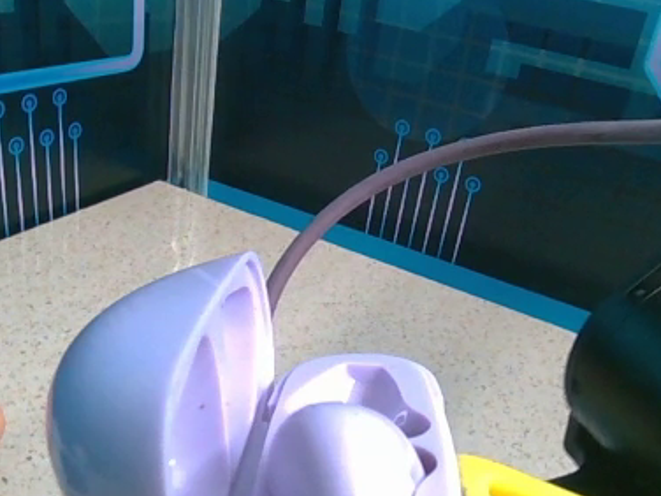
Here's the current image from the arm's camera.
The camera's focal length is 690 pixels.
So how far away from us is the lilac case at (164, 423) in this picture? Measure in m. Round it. 0.05 m
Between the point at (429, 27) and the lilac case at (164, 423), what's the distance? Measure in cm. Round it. 70 cm
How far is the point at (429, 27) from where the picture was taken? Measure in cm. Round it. 70 cm
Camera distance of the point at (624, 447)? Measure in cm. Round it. 16 cm
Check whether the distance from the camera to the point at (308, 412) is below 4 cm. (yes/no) No
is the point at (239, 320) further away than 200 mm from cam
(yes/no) No
